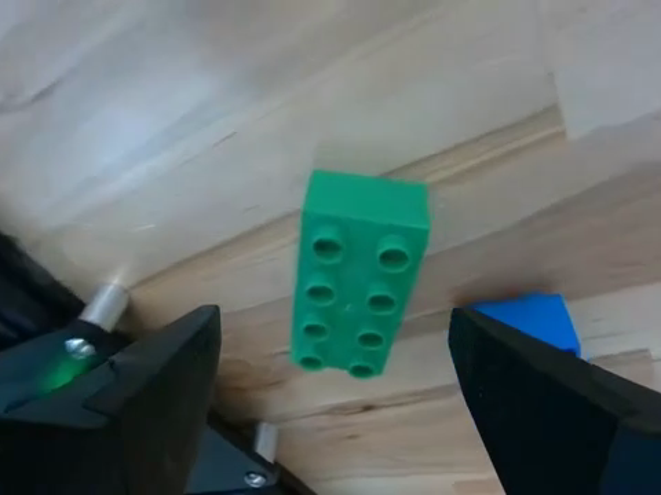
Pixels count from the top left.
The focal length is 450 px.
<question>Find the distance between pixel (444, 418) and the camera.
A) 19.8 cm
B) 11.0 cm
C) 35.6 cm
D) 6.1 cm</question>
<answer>A</answer>
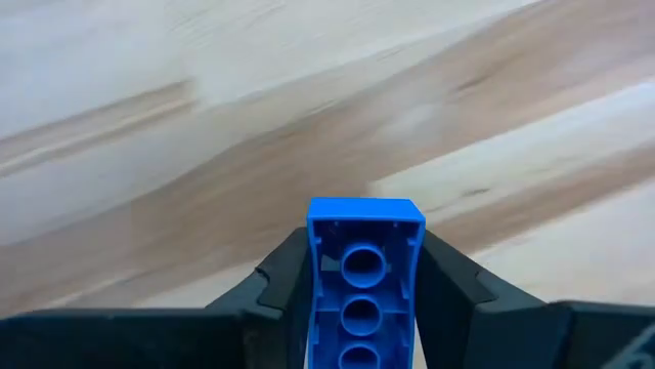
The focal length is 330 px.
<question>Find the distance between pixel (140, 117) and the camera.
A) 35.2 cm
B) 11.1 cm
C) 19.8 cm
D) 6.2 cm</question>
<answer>B</answer>
